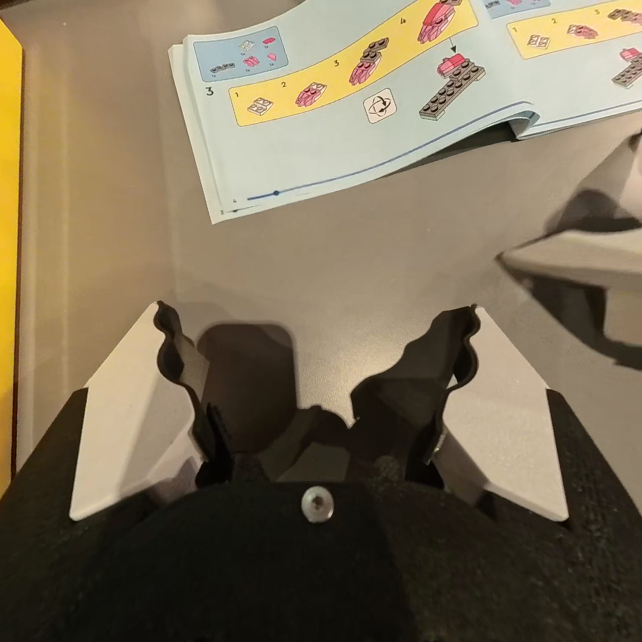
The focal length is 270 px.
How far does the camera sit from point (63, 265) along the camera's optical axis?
0.466ft

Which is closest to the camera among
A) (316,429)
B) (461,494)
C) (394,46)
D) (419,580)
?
(419,580)

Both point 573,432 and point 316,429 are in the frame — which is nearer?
point 573,432

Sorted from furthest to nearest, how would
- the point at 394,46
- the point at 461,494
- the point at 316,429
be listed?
1. the point at 394,46
2. the point at 316,429
3. the point at 461,494

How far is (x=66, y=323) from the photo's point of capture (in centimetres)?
13.6

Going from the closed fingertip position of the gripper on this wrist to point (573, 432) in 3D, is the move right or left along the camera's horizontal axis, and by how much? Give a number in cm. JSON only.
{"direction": "right", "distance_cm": 6.3}

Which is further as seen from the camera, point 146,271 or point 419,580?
point 146,271

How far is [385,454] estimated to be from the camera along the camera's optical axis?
0.13m

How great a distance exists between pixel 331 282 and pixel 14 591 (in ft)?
0.43

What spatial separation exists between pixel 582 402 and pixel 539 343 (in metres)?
0.03

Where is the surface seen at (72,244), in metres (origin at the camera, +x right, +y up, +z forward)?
(-0.133, 0.041, 0.144)

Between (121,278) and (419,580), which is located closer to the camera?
(419,580)

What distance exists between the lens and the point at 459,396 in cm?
7.7

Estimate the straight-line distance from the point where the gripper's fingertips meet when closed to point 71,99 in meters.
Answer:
0.19

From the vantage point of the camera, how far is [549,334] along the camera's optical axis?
13.9 cm

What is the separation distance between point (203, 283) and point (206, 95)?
118mm

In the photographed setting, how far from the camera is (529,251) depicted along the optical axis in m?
0.13

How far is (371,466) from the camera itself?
4.96 inches

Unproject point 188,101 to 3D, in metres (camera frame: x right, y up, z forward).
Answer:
(-0.080, 0.133, 0.162)

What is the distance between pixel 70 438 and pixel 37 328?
111 mm

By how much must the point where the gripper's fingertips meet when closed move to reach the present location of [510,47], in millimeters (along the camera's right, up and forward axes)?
(121, 159, 20)

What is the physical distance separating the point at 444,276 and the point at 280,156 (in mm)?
116

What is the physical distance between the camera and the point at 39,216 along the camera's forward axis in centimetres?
14.7

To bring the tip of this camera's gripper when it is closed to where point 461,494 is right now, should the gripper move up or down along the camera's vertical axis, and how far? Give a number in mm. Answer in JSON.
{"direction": "down", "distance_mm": 57}

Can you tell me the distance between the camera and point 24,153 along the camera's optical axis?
0.15m

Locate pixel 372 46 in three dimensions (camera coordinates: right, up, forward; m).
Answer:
(0.030, 0.159, 0.156)

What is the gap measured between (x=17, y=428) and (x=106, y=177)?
136mm
